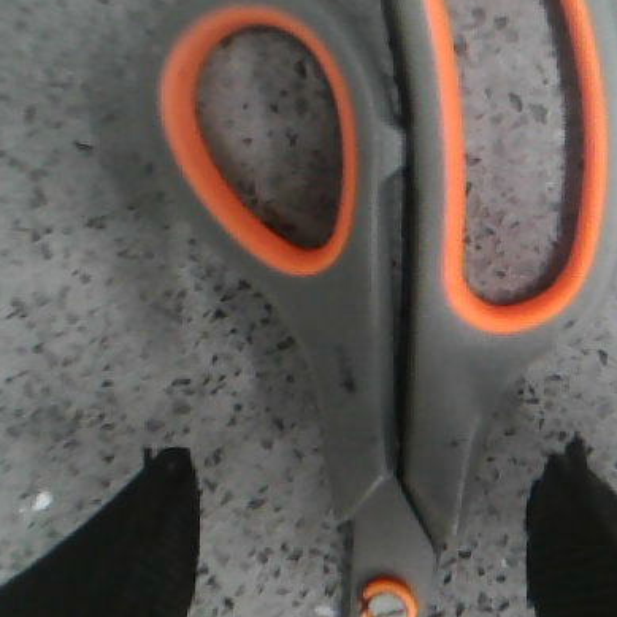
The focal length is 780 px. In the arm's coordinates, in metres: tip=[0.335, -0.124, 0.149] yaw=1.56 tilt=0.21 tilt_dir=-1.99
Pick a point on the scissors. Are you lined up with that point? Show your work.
Scissors: pixel (405, 405)
Going straight down, the gripper lands at: (384, 451)
Error right in the picture ≈ 0.003 m
Error up in the picture ≈ 0.008 m
Picture right, in the arm's axes = (cos(yaw), sin(yaw)) = (cos(1.56), sin(1.56)) = (0.011, 1.000)
Picture up, in the arm's axes = (-sin(yaw), cos(yaw)) = (-1.000, 0.011)
Move = error right × picture right + error up × picture up = 0.003 × (0.011, 1.000) + 0.008 × (-1.000, 0.011) = (-0.008, 0.003) m
Target = tip + move = (0.335, -0.124) + (-0.008, 0.003) = (0.327, -0.121) m
Distance to move = √((-0.008)² + 0.003²) = 0.009 m
Lined up (within 0.02 m)? 0.009 < 0.02, so yes
